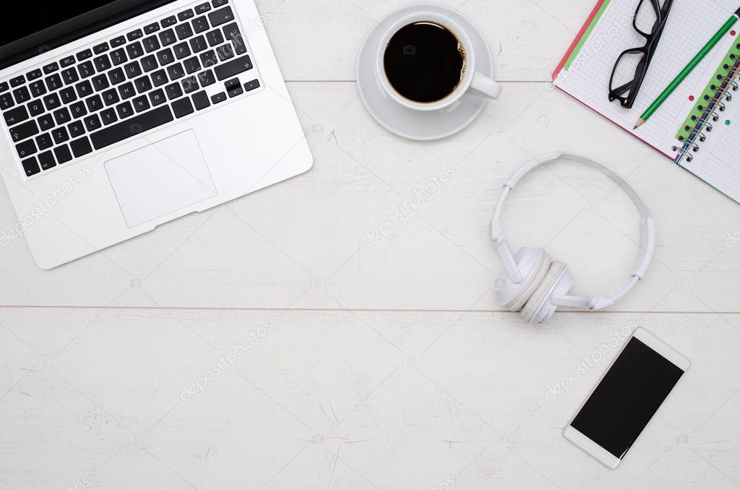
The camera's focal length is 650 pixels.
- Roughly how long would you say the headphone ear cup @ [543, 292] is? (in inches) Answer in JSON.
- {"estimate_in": 2.6}
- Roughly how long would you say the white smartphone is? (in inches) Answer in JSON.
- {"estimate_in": 5.5}
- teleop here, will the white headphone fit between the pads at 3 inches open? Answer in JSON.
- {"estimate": false}
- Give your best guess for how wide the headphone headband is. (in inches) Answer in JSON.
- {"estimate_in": 6.5}
